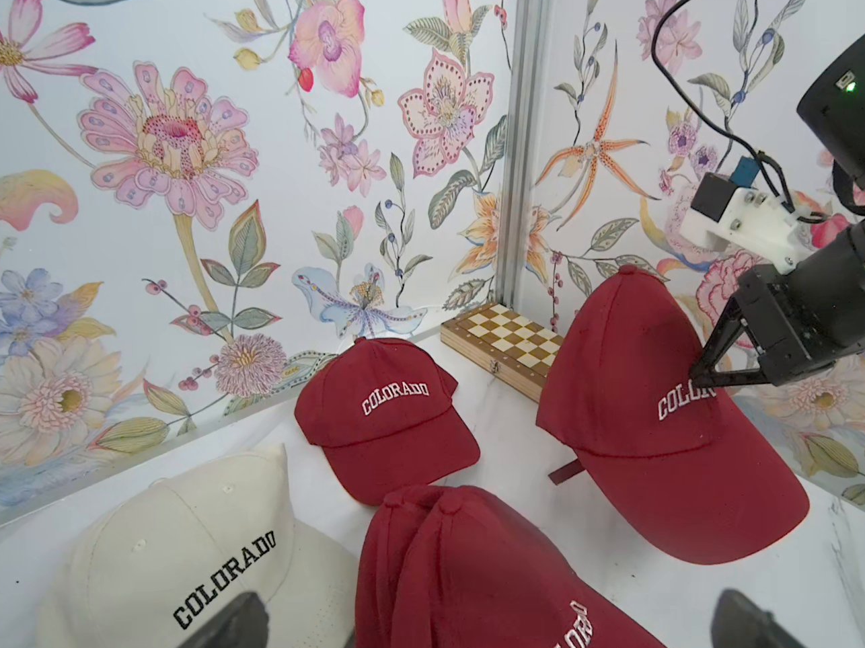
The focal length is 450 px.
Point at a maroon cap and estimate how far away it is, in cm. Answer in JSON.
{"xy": [679, 460], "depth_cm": 34.5}
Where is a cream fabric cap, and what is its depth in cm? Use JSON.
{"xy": [204, 538], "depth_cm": 33.6}
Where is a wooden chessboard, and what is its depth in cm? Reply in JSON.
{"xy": [491, 334], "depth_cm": 70.0}
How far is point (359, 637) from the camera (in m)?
0.32
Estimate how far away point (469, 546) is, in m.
0.28
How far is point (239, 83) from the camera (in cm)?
47.6
